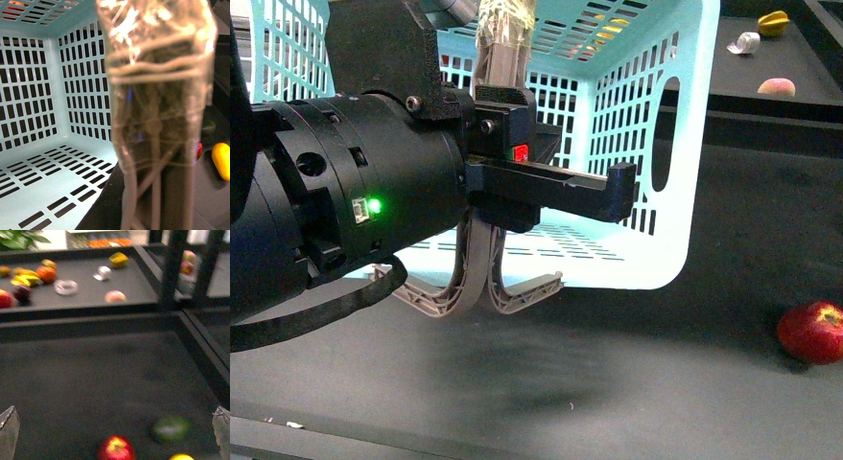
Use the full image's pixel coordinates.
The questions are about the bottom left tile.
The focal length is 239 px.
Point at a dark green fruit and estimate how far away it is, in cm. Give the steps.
Pixel: (170, 428)
Edges: (169, 416), (172, 441)
Size in pixels = √((172 - 169)² + (441 - 416)²) = 25 px
Physical size ≈ 5.2 cm
Distance from the camera = focal length × physical size / size in pixels = 239 × 5.2 / 25 = 49.7 cm
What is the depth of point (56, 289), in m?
1.120
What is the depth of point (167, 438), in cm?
50.4
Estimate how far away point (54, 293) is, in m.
1.114
